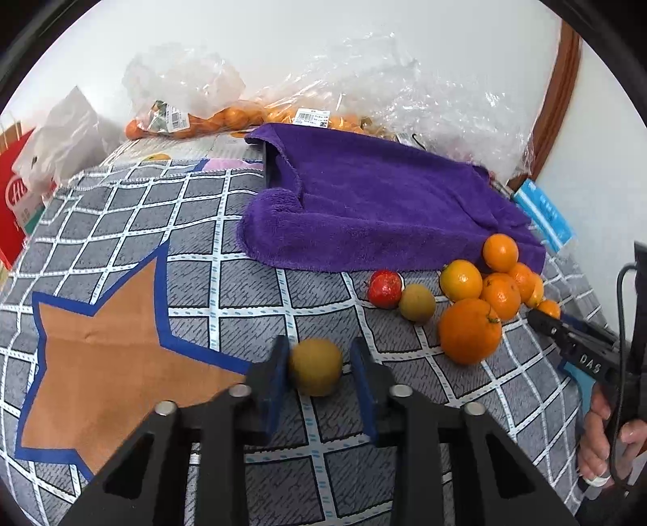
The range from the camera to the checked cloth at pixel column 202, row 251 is 5.8 in.
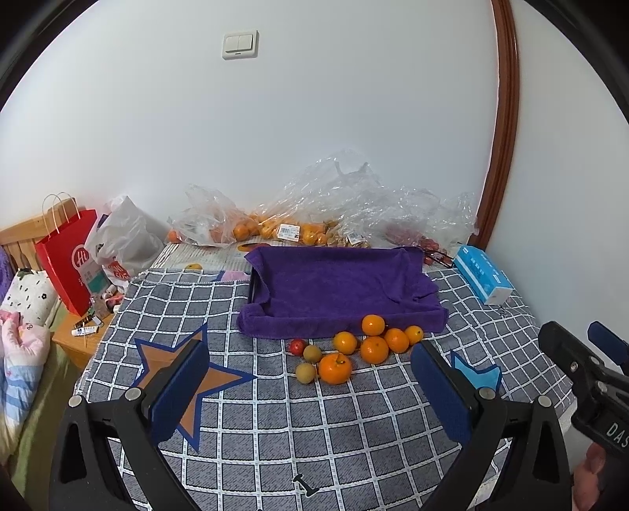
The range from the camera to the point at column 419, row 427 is 9.3 in.
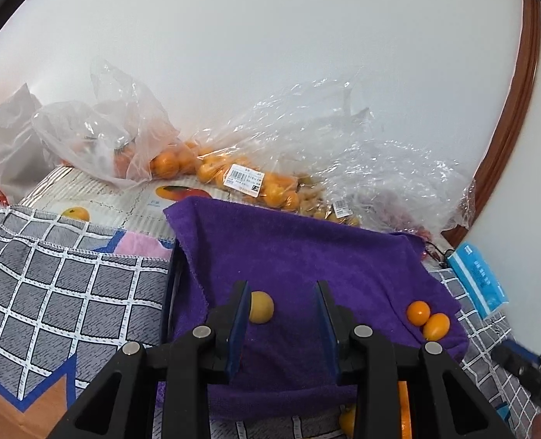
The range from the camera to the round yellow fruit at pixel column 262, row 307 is 7.1 in.
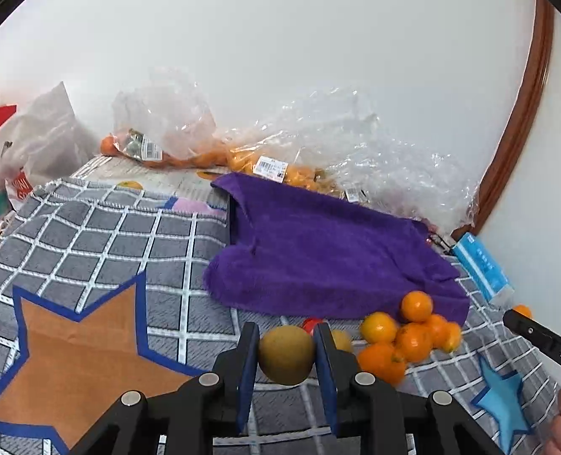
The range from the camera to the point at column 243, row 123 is 19.4 in.
